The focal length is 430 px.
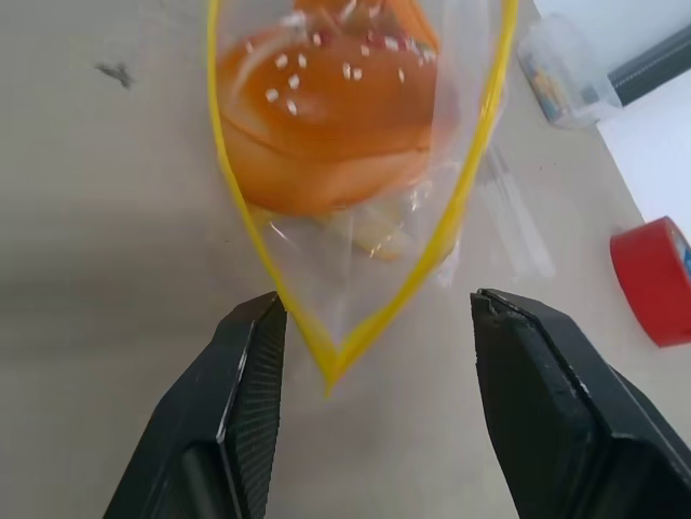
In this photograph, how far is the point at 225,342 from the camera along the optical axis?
7.4cm

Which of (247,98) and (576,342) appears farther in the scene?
(247,98)

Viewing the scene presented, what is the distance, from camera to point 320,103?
119mm

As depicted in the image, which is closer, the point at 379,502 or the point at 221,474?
the point at 221,474

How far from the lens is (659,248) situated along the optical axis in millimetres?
352

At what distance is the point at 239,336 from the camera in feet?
0.25

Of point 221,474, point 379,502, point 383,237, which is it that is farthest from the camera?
point 383,237

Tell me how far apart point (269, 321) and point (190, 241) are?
3.7 cm

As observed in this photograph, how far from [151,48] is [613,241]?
0.41 meters

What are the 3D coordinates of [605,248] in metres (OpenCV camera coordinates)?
(0.233, -0.013, 0.375)

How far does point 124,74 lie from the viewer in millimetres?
115

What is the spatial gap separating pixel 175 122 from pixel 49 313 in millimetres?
62

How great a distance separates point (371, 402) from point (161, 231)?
71mm

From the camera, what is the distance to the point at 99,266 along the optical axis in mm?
93

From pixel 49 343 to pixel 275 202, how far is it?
0.214ft

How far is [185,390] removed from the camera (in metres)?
0.07

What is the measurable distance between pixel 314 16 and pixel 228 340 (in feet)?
0.32

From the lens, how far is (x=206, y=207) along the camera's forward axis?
115 millimetres

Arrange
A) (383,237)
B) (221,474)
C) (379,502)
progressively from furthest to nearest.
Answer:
1. (383,237)
2. (379,502)
3. (221,474)

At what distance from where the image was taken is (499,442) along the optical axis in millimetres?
81

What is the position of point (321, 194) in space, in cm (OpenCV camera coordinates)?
(-0.6, -2.0, 12.5)

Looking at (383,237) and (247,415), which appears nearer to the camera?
(247,415)

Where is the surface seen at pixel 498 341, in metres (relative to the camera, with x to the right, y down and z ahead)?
(0.031, 0.015, 0.083)
